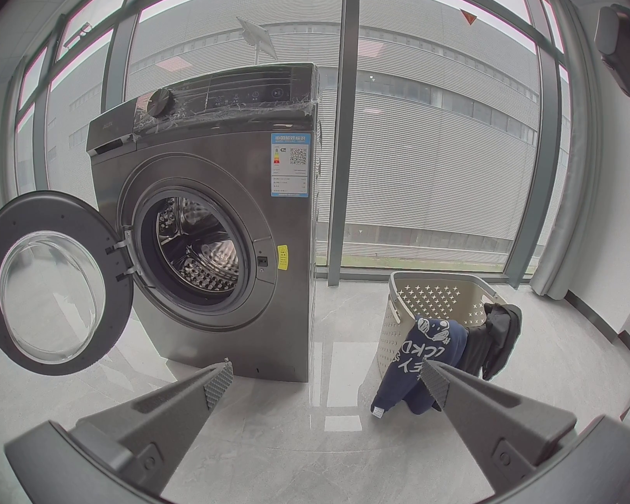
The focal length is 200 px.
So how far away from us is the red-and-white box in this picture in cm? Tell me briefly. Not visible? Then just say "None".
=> None
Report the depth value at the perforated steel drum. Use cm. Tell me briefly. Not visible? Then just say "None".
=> That's 54.8 centimeters.
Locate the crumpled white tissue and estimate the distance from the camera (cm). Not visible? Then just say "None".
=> None
